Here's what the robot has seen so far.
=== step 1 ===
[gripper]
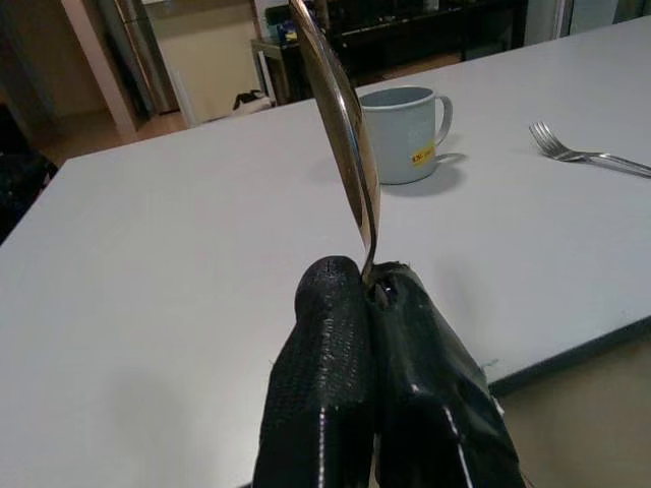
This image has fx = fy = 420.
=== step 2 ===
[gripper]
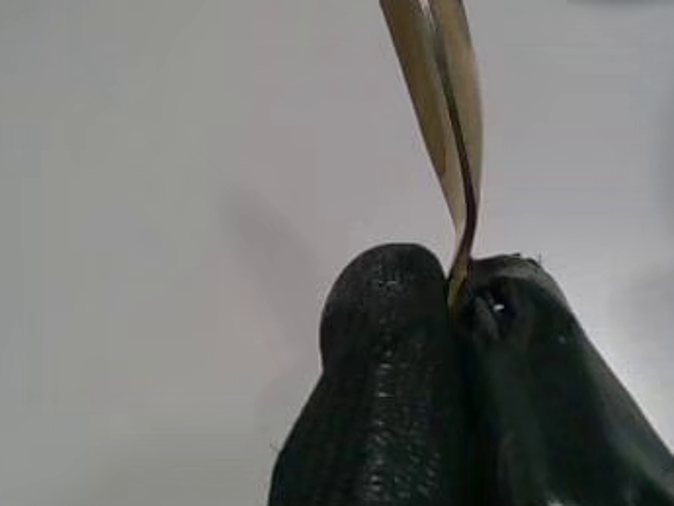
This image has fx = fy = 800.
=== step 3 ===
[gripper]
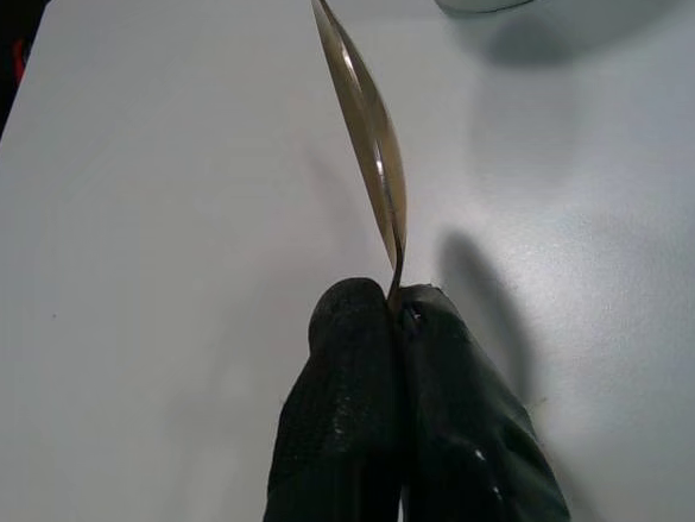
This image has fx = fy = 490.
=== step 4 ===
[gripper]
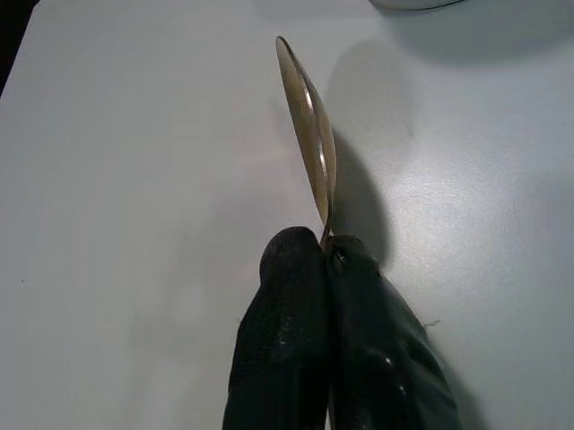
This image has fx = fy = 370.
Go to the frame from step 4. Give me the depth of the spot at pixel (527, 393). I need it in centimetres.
8.6

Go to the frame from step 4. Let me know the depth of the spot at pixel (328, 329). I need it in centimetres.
6.6

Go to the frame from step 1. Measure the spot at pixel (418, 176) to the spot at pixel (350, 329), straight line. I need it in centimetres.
33.4

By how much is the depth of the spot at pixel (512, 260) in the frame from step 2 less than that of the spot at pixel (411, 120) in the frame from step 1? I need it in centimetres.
27.3

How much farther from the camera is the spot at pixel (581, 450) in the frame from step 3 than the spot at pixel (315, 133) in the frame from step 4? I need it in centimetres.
2.0

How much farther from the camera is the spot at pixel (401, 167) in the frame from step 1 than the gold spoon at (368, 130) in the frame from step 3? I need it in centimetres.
28.6

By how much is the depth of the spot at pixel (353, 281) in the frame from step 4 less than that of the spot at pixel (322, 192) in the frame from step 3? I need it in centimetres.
12.9

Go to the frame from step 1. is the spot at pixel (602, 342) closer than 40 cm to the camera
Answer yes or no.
yes

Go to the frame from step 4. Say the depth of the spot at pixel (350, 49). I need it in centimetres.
15.5

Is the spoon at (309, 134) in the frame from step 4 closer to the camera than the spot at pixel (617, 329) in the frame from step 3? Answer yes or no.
yes

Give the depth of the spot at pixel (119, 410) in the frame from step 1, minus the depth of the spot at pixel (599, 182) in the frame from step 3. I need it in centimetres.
7.4

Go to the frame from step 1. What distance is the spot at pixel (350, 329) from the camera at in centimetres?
6.9

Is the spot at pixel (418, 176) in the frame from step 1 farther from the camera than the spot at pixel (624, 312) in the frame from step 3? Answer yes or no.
yes

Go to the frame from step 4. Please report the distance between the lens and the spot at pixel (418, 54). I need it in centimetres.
13.6

